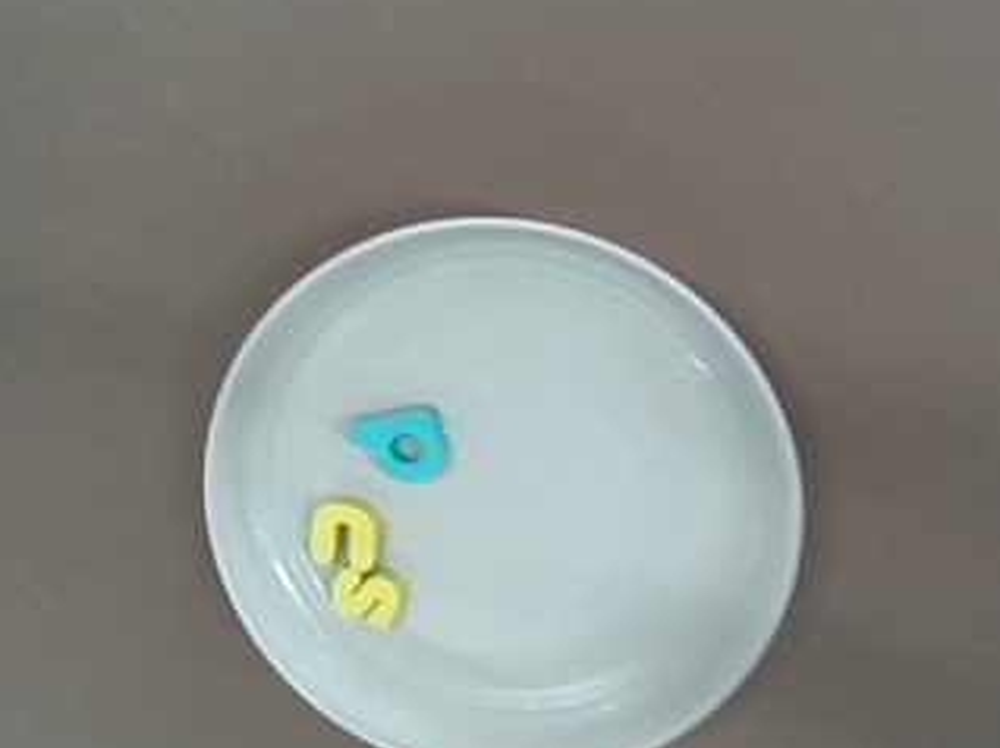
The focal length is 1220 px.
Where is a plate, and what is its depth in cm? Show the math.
Location: (577, 485)
Edges: (205, 498), (800, 498)
Apparent size = 800 - 205 = 595 px
Real size ≈ 19.6 cm
Distance from the camera = focal length · real size / apparent size = 1220 · 19.6 / 595 = 40.2 cm
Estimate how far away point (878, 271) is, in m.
0.392
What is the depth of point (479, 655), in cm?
43.8
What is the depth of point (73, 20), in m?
0.389
